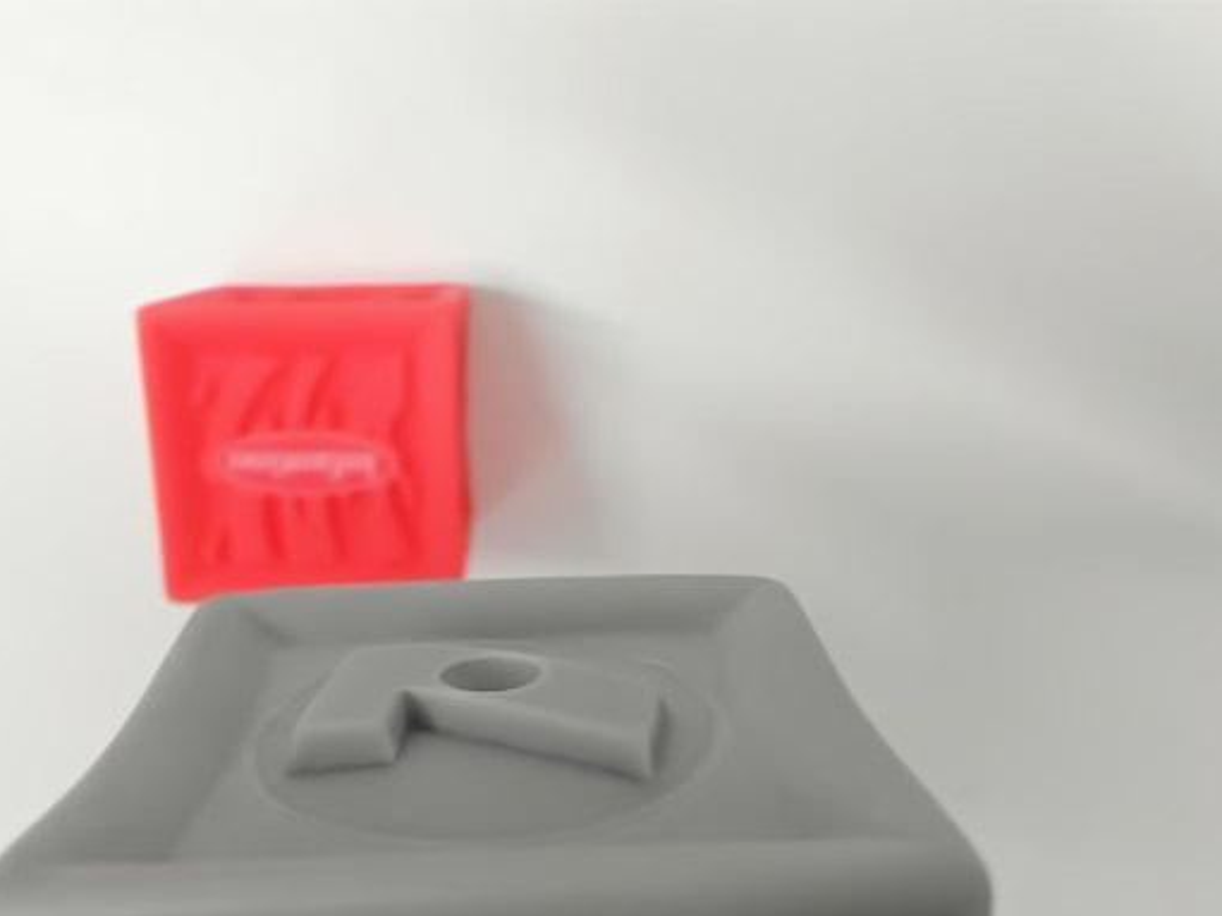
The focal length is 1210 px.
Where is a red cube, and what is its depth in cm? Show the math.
Location: (307, 405)
Edges: (154, 448), (464, 421)
Size in the image = sqrt((464 - 154)^2 + (448 - 421)^2) = 311 px
Physical size: about 5.5 cm
Distance = focal length * physical size / size in the image = 1210 * 5.5 / 311 = 21.4 cm
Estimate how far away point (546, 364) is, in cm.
26.2
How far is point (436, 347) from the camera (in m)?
0.211
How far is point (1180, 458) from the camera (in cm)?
26.8
